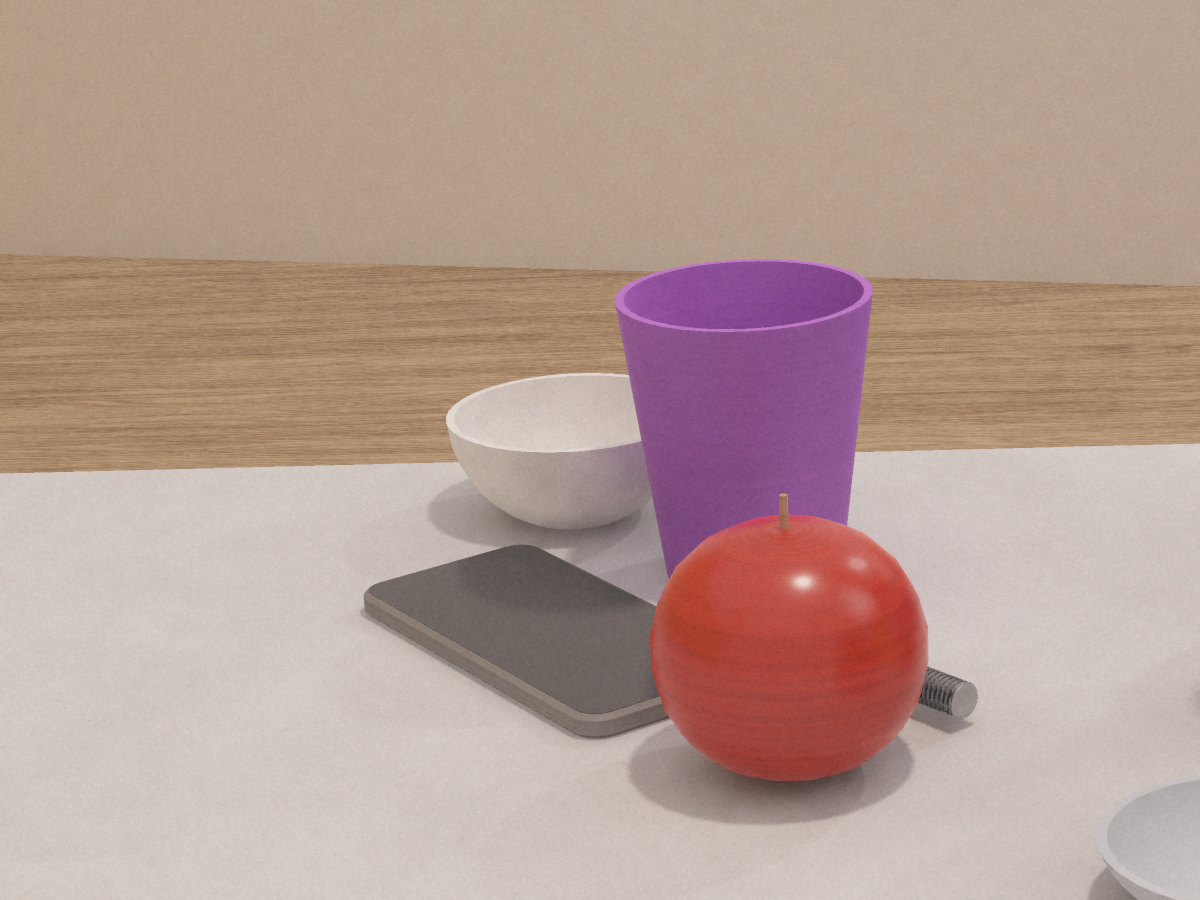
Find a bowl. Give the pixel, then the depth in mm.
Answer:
(554, 424), 1175 mm

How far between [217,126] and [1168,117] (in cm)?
122.8

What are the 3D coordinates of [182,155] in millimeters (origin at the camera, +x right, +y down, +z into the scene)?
(-549, -387, 4032)

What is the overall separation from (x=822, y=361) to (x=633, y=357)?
0.065m

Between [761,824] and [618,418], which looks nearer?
[761,824]

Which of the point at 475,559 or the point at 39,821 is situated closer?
the point at 39,821

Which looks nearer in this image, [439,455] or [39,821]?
[39,821]

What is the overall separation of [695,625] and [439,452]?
239.5cm

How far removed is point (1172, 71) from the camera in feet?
11.897

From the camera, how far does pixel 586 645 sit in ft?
3.283

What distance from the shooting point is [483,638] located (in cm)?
101.1

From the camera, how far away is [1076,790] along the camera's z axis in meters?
0.898

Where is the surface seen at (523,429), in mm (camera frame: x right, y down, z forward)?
(-29, -8, 1171)

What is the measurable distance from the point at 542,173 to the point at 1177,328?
84.6 centimetres

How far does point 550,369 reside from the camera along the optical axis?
3.528m

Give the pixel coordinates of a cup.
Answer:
(745,391)

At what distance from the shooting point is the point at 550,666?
3.234 ft

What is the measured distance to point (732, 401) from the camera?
3.336ft

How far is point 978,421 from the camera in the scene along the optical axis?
128.74 inches
